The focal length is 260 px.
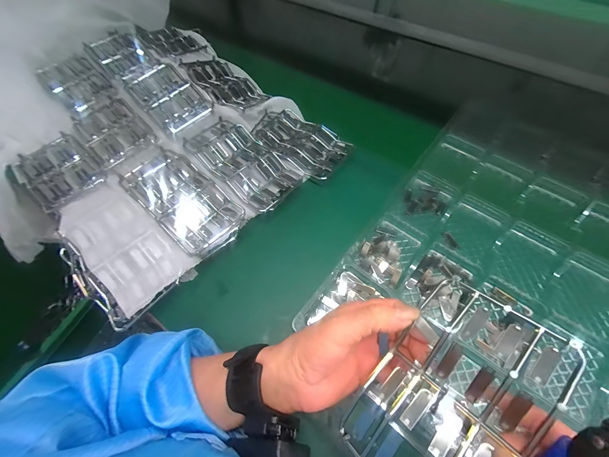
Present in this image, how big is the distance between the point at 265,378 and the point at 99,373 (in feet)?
0.52

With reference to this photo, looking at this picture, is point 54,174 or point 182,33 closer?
point 54,174

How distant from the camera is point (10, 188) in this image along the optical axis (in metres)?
0.50

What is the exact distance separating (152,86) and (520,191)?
0.61m

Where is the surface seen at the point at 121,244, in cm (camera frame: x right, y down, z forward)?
(-23.0, 2.1, 33.1)

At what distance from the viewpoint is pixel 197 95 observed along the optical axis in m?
0.43

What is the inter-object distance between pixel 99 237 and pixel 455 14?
1.68 metres

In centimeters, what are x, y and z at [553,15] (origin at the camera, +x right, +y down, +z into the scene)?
(117.6, -100.8, 124.4)

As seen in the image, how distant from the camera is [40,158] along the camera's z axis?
0.46 m

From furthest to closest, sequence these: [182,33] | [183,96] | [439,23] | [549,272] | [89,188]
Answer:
[439,23], [182,33], [183,96], [89,188], [549,272]

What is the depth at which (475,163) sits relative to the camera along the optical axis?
0.41m

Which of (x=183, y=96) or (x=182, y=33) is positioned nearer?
(x=183, y=96)

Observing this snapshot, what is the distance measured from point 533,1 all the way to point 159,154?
68.62 inches

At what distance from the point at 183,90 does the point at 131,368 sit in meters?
0.41

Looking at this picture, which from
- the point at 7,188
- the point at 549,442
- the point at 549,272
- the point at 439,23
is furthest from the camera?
the point at 439,23

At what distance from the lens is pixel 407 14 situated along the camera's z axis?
121.9 centimetres

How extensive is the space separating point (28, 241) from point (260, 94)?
560 millimetres

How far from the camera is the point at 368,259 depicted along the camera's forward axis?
13.44 inches

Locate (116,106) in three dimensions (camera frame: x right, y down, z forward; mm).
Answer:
(-335, -218, 469)

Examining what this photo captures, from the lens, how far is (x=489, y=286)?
32.3 cm

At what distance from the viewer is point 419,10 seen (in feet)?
3.96

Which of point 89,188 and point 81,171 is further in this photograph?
point 81,171

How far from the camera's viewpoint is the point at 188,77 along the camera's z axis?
1.603 feet
